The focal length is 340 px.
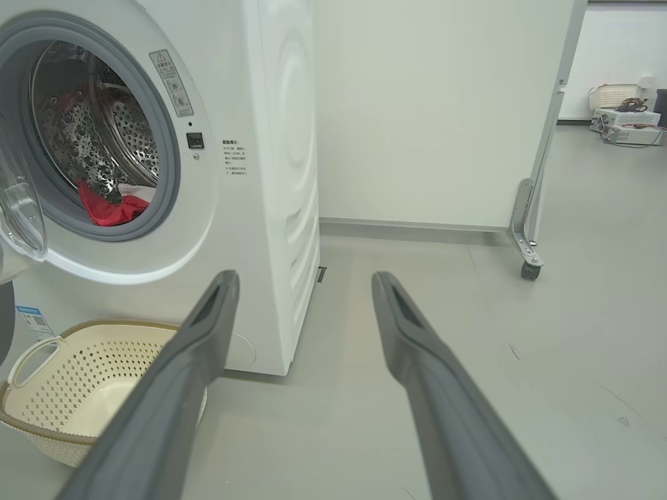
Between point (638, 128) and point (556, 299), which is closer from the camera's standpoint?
point (556, 299)

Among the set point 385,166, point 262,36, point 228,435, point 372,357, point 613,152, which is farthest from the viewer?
point 613,152

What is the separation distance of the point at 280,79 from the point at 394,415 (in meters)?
0.58

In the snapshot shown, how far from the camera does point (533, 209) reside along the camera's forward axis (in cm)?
107.6

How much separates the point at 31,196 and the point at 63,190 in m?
0.19

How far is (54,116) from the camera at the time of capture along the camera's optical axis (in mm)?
534

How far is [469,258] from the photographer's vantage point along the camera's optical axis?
42.95 inches

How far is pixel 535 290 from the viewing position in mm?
941

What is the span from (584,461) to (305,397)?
17.69 inches

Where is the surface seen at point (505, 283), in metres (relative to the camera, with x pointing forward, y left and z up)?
(0.969, -0.455, -0.092)

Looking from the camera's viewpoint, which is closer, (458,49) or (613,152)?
(458,49)

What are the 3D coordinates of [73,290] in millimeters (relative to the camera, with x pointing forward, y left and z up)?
(575, 479, -73)

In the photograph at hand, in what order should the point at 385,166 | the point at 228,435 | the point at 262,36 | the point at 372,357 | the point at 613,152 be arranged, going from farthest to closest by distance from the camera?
the point at 613,152
the point at 385,166
the point at 372,357
the point at 228,435
the point at 262,36

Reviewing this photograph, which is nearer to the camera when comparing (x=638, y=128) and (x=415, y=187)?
(x=415, y=187)

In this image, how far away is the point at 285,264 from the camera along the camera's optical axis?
1.900 feet

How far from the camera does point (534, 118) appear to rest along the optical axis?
94.9 cm

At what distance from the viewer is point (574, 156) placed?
82.48 inches

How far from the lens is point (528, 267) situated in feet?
3.19

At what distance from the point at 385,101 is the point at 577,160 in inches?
62.55

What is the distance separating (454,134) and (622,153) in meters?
1.78

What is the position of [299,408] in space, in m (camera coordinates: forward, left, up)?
(0.603, 0.062, -0.289)

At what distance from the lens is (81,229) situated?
532 millimetres

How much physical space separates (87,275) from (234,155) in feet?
1.18
